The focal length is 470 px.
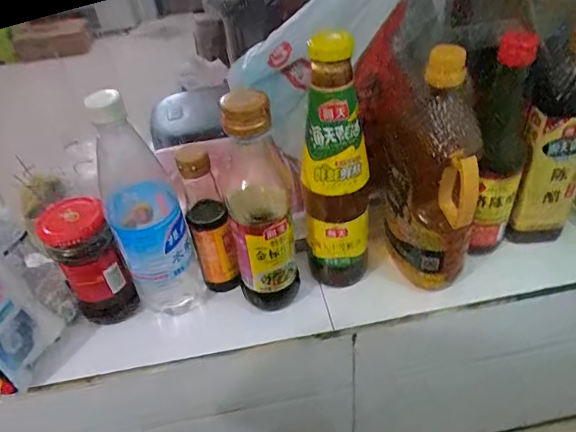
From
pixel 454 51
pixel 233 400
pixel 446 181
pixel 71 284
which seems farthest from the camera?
pixel 233 400

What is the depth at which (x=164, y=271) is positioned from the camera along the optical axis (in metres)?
0.479

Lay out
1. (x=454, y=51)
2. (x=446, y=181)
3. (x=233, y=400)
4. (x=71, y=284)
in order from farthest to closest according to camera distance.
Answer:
(x=233, y=400) > (x=71, y=284) > (x=446, y=181) > (x=454, y=51)

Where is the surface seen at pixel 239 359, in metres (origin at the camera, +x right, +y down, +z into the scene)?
(-0.051, 0.151, 0.493)

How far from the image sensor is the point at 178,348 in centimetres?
48.3

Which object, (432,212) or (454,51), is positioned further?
(432,212)

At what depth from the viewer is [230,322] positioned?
1.653 feet

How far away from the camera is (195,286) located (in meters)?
0.523

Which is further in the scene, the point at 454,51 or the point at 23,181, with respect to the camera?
the point at 23,181

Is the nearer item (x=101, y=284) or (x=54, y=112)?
(x=54, y=112)

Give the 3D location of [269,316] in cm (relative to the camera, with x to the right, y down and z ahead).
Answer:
(-2.0, 10.9, 50.8)

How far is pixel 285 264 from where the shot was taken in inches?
18.52

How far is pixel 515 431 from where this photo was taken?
2.386 feet

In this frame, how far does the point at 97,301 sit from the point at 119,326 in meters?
0.038

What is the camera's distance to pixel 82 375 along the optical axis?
473mm

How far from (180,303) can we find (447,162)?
31.5 cm

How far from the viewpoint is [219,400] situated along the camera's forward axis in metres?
0.539

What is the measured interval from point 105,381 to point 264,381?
0.557 feet

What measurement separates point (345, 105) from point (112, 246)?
0.829ft

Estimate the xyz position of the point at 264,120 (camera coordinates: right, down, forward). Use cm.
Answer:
(-1.9, -7.8, 38.0)

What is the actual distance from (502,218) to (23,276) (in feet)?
1.615

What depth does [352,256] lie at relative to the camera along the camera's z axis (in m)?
0.500

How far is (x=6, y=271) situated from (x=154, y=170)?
0.548ft
